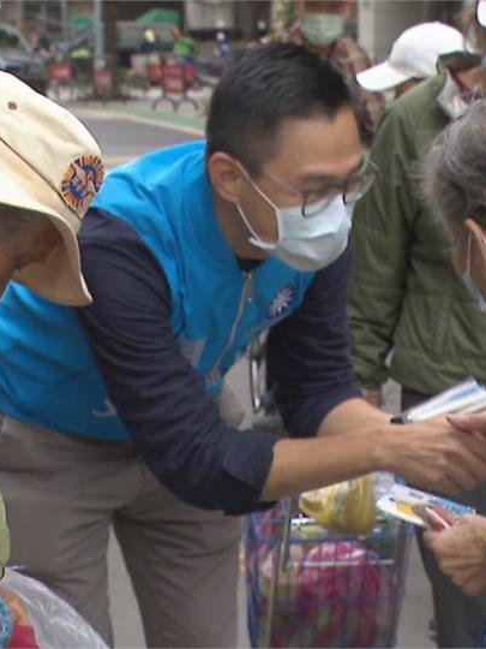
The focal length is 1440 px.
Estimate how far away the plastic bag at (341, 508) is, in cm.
332.8
